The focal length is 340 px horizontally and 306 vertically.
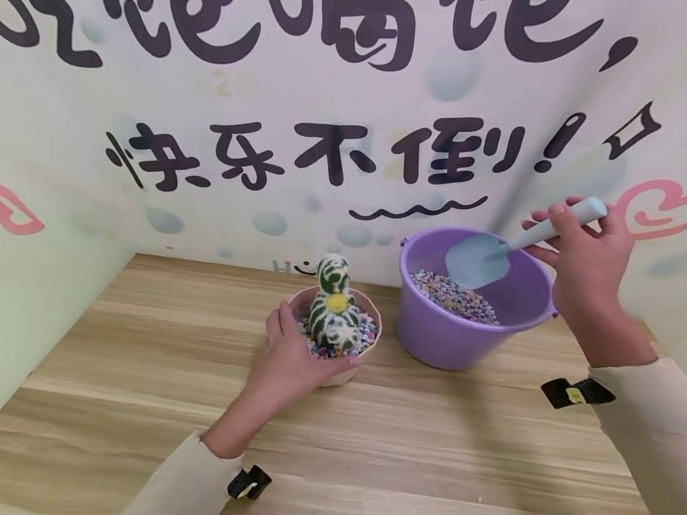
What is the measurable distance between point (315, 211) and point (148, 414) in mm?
400

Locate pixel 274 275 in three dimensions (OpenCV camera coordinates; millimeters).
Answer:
(-138, 39, 673)

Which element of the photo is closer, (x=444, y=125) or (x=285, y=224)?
(x=444, y=125)

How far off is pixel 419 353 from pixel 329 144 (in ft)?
1.217

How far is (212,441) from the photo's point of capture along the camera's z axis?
12.39 inches

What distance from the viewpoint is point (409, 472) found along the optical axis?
0.439 meters

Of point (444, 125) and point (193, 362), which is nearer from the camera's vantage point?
point (444, 125)

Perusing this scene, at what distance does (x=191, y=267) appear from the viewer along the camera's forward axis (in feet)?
2.230

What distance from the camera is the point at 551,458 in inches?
18.53

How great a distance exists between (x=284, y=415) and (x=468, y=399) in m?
0.271

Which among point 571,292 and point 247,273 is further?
point 247,273

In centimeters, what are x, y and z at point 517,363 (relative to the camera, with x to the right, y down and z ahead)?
(28.4, 19.3, 56.7)

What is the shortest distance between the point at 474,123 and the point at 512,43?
0.088 m

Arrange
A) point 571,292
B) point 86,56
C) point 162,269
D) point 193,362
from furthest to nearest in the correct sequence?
point 162,269, point 193,362, point 86,56, point 571,292

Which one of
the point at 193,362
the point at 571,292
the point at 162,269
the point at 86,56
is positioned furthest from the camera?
the point at 162,269

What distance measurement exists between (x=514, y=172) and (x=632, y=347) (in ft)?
0.874

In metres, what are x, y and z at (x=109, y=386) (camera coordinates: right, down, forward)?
(-0.343, 0.208, 0.493)

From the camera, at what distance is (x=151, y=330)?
55.8 cm

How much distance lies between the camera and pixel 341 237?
0.581 meters

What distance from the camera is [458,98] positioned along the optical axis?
0.384 meters

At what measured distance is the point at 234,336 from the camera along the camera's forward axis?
1.844 feet

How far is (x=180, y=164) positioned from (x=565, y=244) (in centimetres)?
48.1

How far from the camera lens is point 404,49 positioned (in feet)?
1.143
